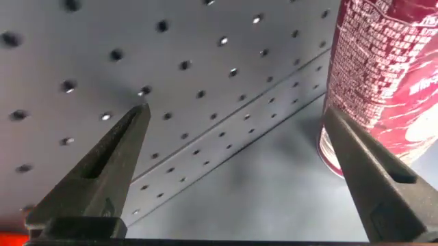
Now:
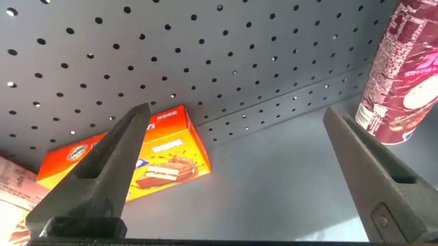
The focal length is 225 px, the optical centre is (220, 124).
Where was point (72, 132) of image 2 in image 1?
out of view
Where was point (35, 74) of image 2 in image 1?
out of view
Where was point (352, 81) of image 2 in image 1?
[304, 84]
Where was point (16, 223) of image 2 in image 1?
out of view
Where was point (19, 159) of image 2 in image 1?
out of view
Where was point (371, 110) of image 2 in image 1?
hidden
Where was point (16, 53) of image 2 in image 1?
out of view
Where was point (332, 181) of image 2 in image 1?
out of view
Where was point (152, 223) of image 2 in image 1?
out of view
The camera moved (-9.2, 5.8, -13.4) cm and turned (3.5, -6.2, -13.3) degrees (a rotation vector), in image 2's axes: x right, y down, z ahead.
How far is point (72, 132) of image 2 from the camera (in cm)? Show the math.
Match in image 1: out of view, so can't triangulate
Depth ≈ 25.5 cm
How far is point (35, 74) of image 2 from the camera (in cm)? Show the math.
Match in image 1: out of view, so can't triangulate
Depth ≈ 19.6 cm
